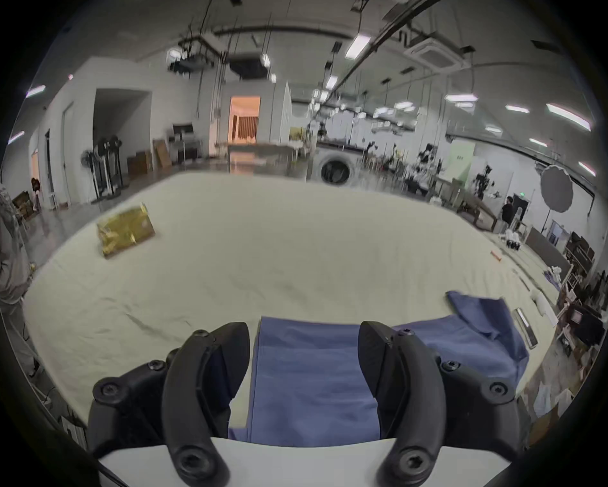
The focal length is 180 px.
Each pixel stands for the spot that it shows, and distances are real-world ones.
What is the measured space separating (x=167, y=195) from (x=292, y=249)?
0.612 m

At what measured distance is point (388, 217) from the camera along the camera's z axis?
685mm

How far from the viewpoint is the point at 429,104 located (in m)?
4.436

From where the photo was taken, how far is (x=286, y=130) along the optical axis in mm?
6398

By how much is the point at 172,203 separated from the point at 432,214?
1.289 meters

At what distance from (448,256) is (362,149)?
6.058 ft

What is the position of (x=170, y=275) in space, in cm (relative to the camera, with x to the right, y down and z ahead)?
(-24.7, 5.9, 27.3)

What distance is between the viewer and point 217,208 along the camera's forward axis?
21.26 inches

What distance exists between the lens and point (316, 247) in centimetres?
42.7

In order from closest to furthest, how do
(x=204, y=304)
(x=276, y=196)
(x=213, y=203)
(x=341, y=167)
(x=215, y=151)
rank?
(x=204, y=304)
(x=213, y=203)
(x=276, y=196)
(x=341, y=167)
(x=215, y=151)

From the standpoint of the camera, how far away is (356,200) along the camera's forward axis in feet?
2.668

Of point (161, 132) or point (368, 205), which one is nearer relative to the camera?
point (368, 205)

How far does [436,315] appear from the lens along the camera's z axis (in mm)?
280

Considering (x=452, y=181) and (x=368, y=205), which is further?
(x=452, y=181)

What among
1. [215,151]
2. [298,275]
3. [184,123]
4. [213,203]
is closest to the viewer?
[298,275]

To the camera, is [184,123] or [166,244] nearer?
[166,244]

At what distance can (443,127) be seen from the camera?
4762mm

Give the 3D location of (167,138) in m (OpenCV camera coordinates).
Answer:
(-4.026, -3.115, 3.770)

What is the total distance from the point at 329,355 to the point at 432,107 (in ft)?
27.625

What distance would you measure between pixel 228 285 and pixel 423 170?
5.578m

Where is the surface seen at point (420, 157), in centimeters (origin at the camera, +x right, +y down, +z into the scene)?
(328.5, -242.1, 408.3)

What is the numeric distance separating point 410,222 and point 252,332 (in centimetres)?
73.4

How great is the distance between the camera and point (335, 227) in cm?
53.4
